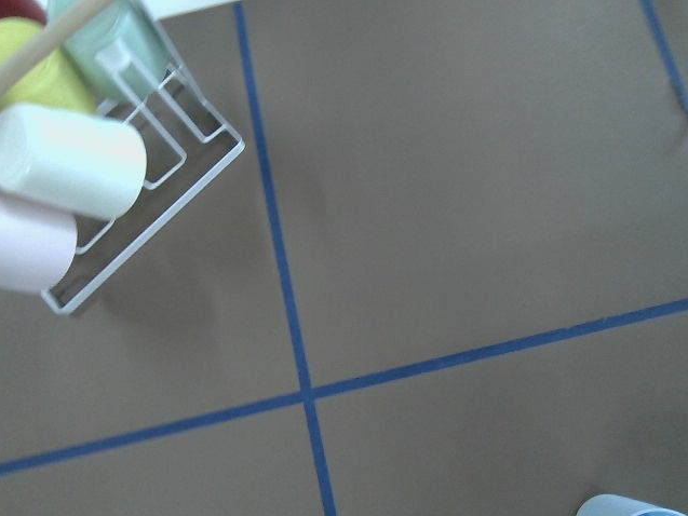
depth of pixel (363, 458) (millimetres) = 415
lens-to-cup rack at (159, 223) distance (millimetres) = 454
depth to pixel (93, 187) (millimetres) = 292
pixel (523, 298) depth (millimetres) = 430
